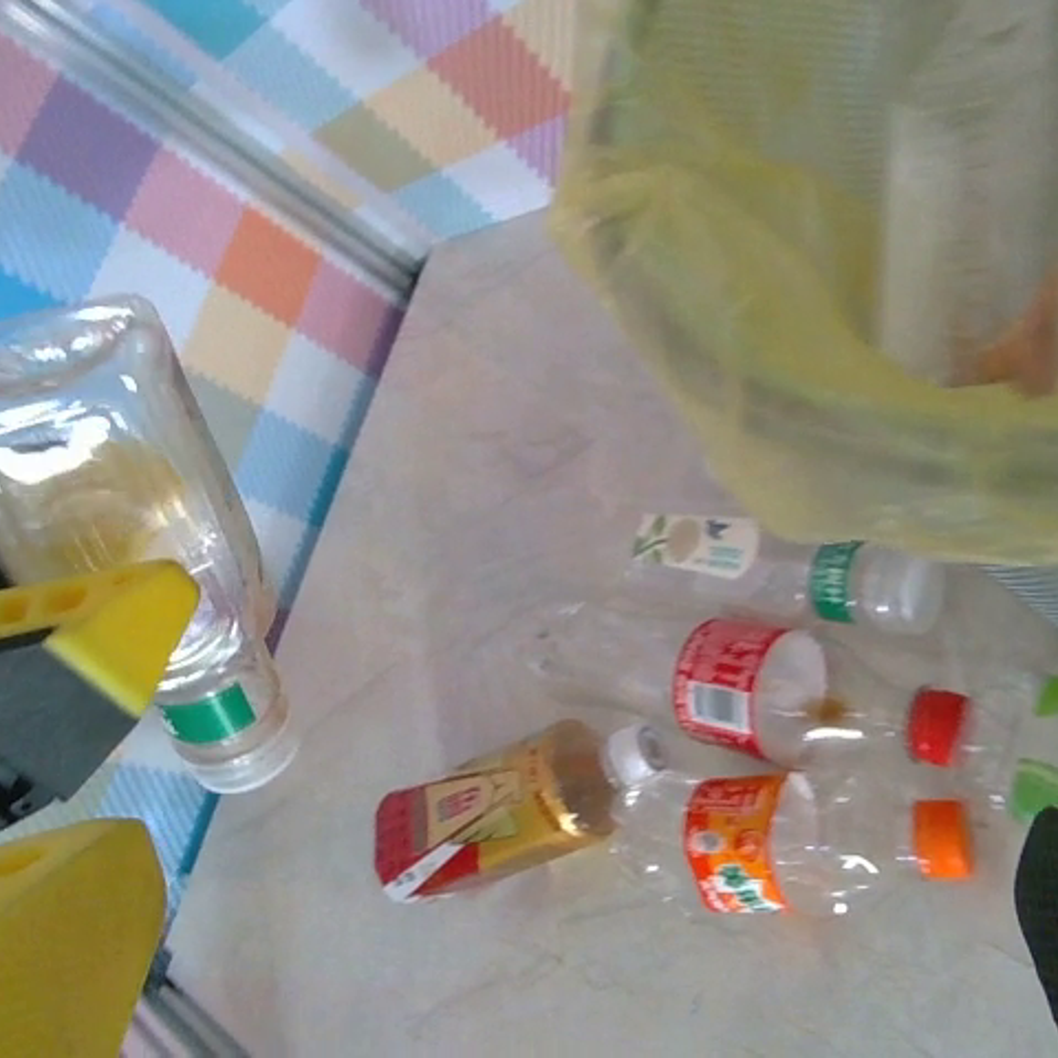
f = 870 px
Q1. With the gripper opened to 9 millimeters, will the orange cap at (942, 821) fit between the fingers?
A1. nope

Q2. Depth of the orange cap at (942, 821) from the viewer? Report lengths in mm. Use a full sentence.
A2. As far as I can tell, the orange cap at (942, 821) is 340 millimeters from the camera.

